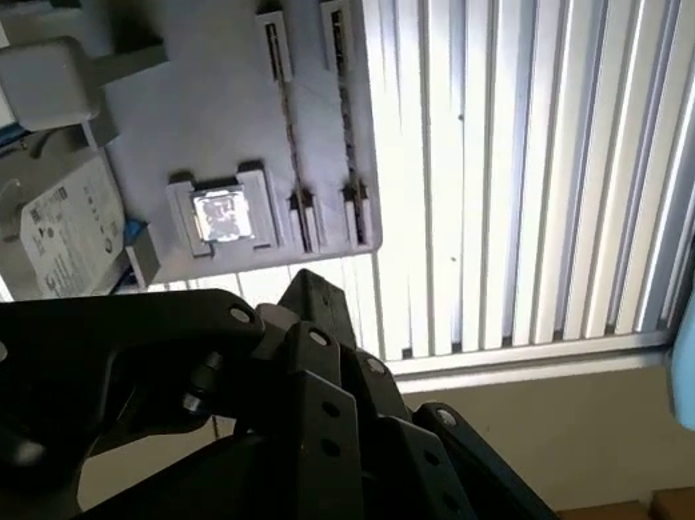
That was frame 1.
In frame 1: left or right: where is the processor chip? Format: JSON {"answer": "left"}
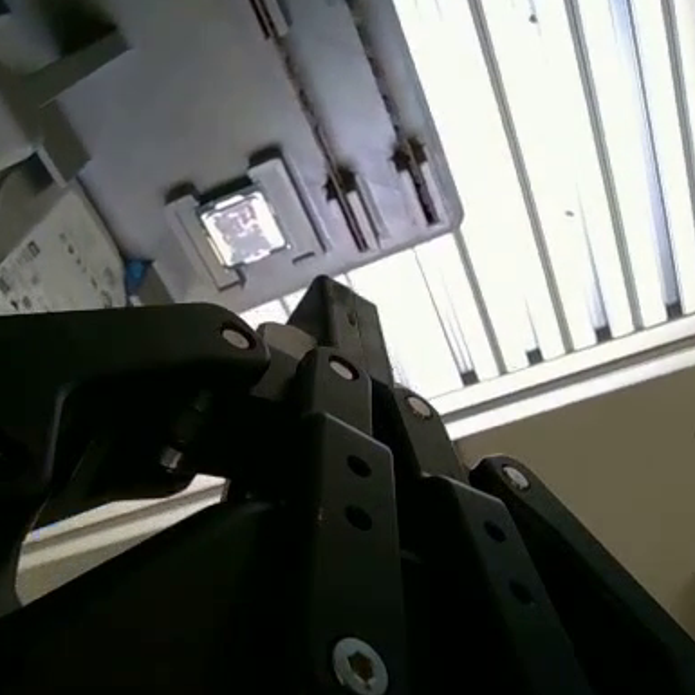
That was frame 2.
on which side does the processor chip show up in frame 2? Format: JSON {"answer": "left"}
